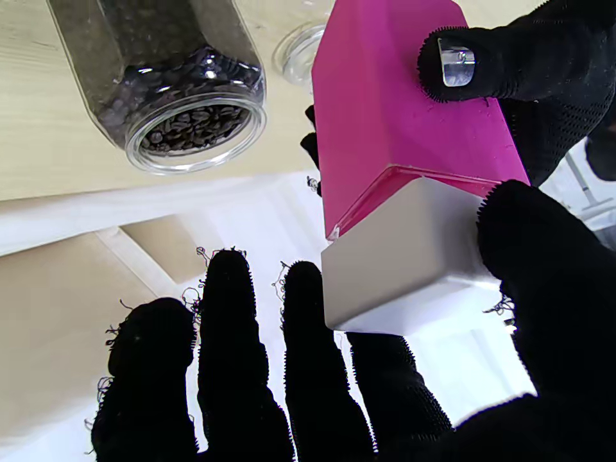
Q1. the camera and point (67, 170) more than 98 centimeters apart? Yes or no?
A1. no

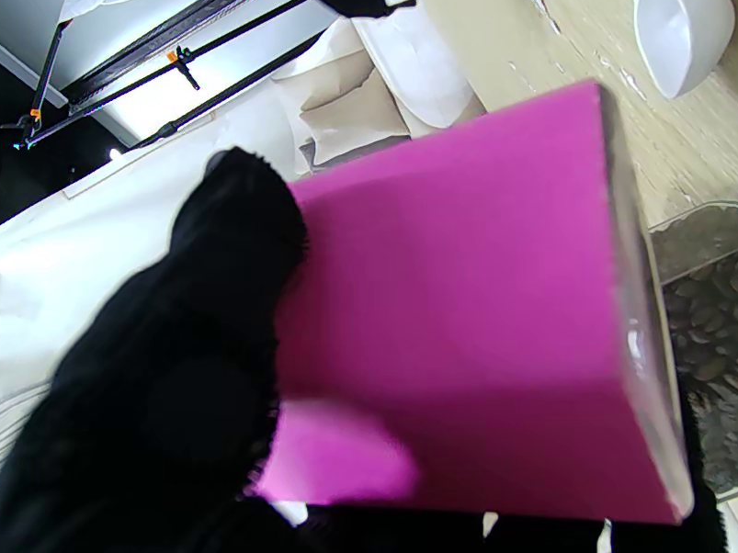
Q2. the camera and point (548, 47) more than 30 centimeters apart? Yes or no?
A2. yes

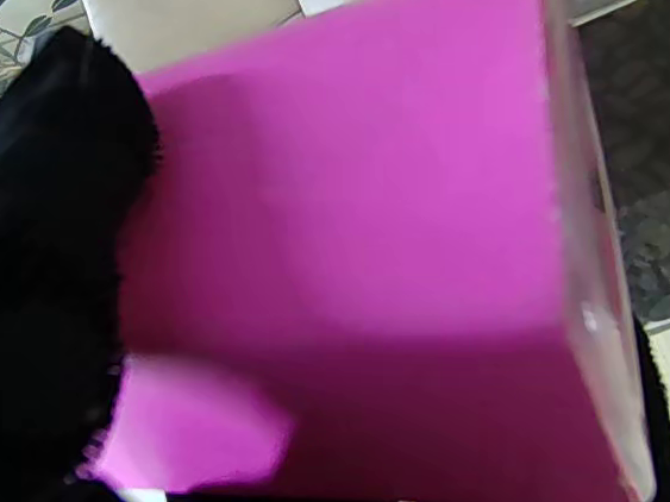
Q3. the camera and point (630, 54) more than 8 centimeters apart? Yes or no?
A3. yes

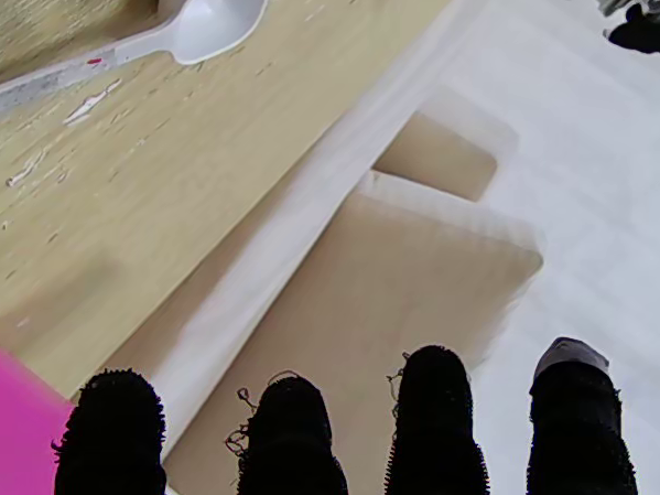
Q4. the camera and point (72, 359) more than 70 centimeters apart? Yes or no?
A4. no

